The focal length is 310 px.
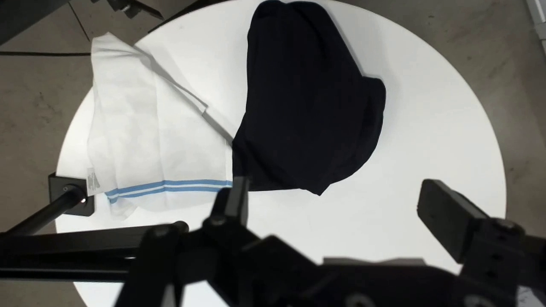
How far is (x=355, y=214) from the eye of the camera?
62.0 centimetres

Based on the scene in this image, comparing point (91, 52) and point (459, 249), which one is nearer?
point (459, 249)

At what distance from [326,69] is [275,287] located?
1.396 feet

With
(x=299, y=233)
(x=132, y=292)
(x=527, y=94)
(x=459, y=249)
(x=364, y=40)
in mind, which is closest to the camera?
(x=132, y=292)

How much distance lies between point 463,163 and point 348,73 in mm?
302

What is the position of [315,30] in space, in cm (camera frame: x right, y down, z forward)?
(6.3, -17.9, 45.4)

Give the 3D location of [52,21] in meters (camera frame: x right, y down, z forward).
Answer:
(-0.922, -0.560, 1.317)

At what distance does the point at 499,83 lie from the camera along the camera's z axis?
1279 mm

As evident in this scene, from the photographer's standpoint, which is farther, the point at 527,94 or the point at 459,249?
the point at 527,94

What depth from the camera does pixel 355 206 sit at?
2.018 feet

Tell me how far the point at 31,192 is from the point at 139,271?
184.4 cm

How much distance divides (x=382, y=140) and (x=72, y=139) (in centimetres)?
58.2

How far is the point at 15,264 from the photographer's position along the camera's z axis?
14.54 inches

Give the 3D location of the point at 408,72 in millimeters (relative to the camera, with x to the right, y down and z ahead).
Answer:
(234, -140, 536)

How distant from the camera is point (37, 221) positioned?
529mm

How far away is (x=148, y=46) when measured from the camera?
0.55m

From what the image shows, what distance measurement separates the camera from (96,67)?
1.731 feet

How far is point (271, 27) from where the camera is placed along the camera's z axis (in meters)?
0.46

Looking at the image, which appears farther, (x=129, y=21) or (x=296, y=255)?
(x=129, y=21)

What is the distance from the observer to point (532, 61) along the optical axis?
4.121 feet

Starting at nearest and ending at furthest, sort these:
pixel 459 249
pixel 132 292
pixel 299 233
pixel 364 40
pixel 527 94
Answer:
pixel 132 292, pixel 459 249, pixel 364 40, pixel 299 233, pixel 527 94

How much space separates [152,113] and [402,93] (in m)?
0.44

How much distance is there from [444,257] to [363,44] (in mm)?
460
